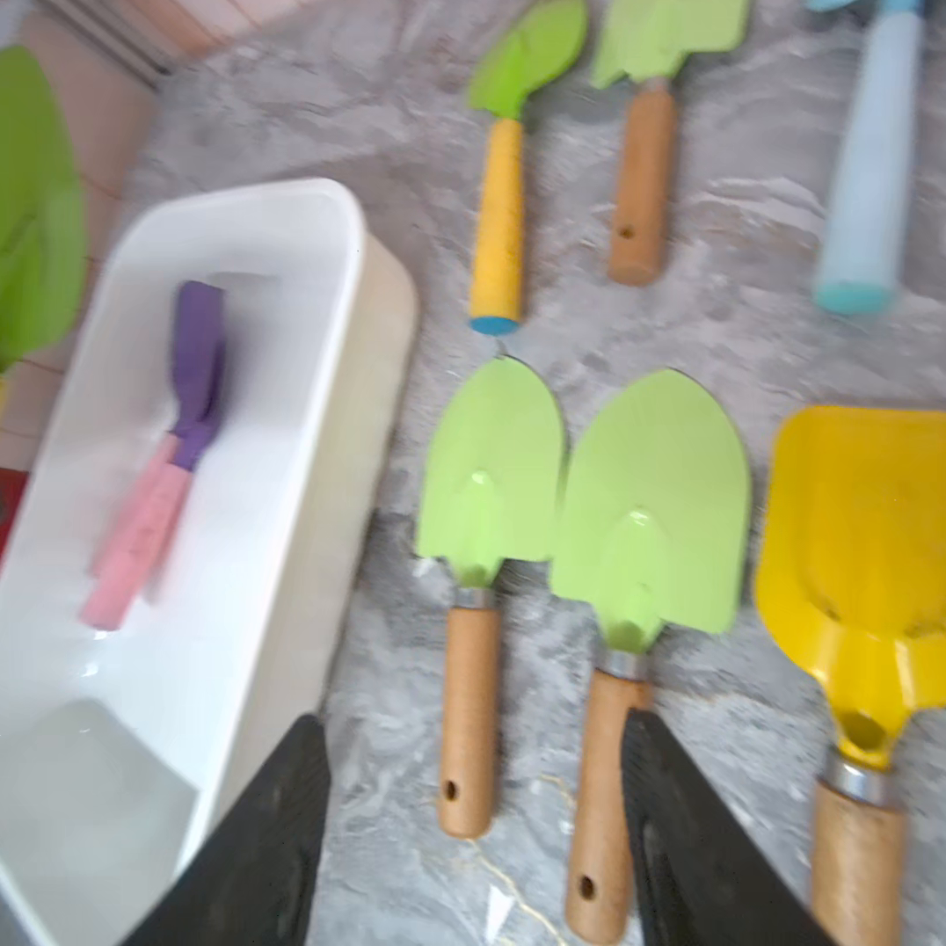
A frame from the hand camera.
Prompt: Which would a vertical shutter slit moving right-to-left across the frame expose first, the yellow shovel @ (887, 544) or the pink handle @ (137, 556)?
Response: The yellow shovel.

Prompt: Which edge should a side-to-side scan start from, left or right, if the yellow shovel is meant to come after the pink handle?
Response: Left.

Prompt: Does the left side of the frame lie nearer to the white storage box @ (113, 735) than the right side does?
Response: Yes.

